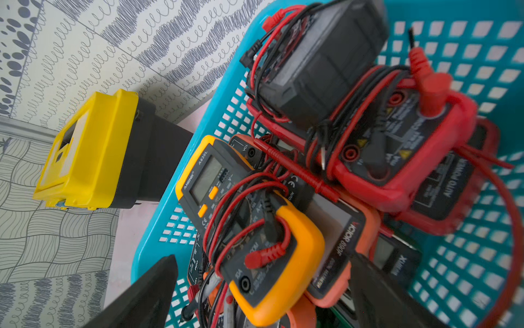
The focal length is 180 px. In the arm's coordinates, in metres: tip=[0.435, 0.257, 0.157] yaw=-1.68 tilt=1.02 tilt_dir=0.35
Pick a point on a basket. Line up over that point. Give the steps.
Basket: pixel (470, 33)
Where the gripper would land: (271, 263)
Offset right in the picture: about 0.122 m
Offset up in the picture: about 0.118 m
Picture right, in the arm's axes = (cos(yaw), sin(yaw)) = (cos(-1.68), sin(-1.68)) = (-0.109, -0.994)
Picture up, in the arm's axes = (-sin(yaw), cos(yaw)) = (0.994, -0.109)
Move = offset right * picture right + offset up * picture up = 0.122 * (-0.109, -0.994) + 0.118 * (0.994, -0.109) = (0.104, -0.134) m
Target = tip + move = (0.435, 0.257) + (0.104, -0.134) = (0.539, 0.123) m
Distance to move = sqrt(0.104^2 + (-0.134)^2) = 0.170 m
Lined up before the move (within 0.02 m)? 0.170 >= 0.02, so no
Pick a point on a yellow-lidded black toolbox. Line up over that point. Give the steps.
Yellow-lidded black toolbox: pixel (117, 152)
Where the gripper would land: (271, 263)
Offset right in the picture: about -0.248 m
Offset up in the picture: about 0.124 m
Picture right, in the arm's axes = (cos(yaw), sin(yaw)) = (cos(-1.68), sin(-1.68)) = (-0.109, -0.994)
Picture up, in the arm's axes = (-sin(yaw), cos(yaw)) = (0.994, -0.109)
Move = offset right * picture right + offset up * picture up = -0.248 * (-0.109, -0.994) + 0.124 * (0.994, -0.109) = (0.150, 0.233) m
Target = tip + move = (0.435, 0.257) + (0.150, 0.233) = (0.585, 0.490) m
Distance to move = sqrt(0.150^2 + 0.233^2) = 0.277 m
Lined up before the move (within 0.02 m)? 0.277 >= 0.02, so no
